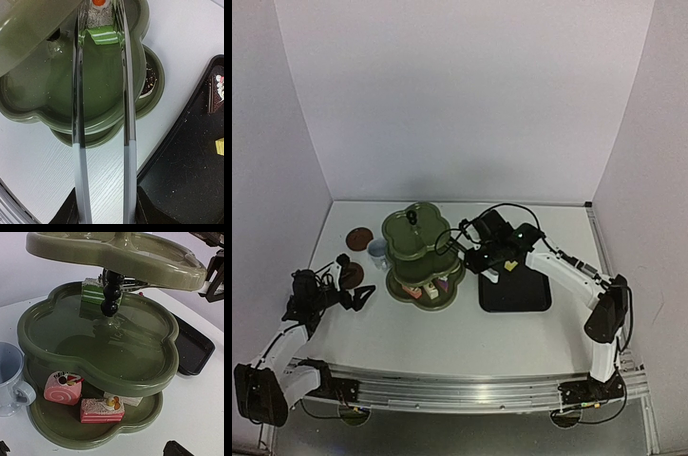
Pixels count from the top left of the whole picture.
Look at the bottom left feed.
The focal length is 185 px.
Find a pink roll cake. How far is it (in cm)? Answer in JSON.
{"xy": [63, 388], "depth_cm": 27.5}
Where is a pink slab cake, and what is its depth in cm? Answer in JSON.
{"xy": [102, 411], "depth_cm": 26.8}
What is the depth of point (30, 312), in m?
0.244
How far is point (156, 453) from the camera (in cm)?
26.0
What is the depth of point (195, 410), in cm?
33.4
